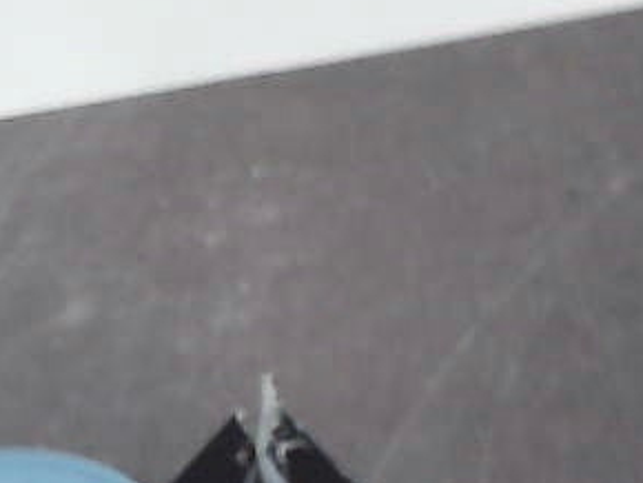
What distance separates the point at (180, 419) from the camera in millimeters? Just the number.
401

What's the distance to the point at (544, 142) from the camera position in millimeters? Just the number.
565

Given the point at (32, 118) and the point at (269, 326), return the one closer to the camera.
point at (269, 326)

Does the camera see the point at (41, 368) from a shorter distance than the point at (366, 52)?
yes

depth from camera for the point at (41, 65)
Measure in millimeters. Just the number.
791

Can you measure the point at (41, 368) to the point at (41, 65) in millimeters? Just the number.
405

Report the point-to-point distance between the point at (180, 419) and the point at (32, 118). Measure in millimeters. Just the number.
453

